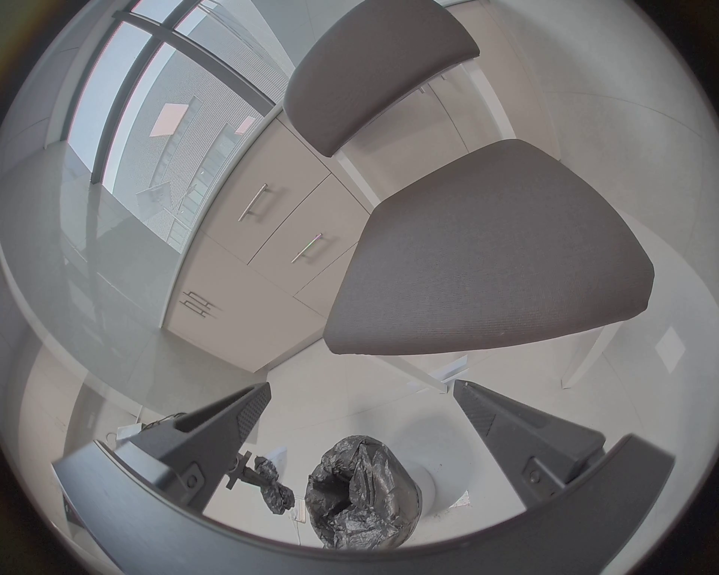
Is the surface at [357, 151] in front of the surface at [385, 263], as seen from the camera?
No.
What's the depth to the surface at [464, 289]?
About 0.152m.
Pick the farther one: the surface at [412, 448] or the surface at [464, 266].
The surface at [412, 448].
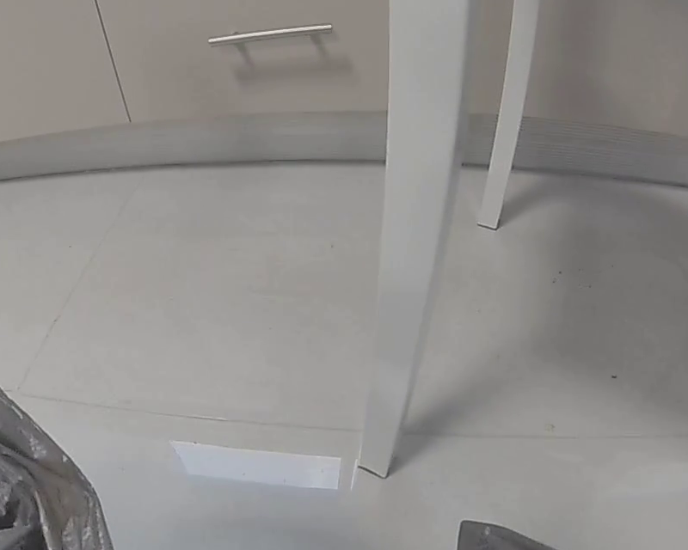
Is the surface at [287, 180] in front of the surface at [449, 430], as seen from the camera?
No.
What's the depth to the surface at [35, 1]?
About 0.456m.
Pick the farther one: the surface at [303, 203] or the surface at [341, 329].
The surface at [303, 203].
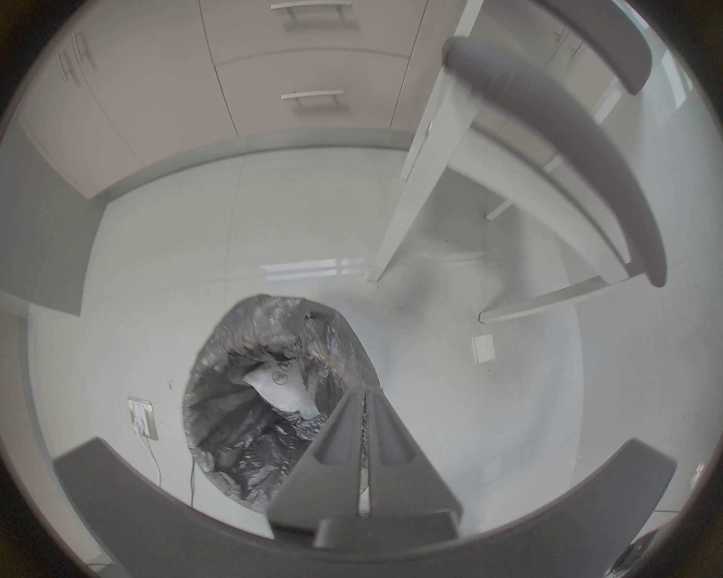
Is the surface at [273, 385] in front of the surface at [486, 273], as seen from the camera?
Yes.
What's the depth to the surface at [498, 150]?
About 0.108m.
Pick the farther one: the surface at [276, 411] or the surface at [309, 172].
The surface at [309, 172].
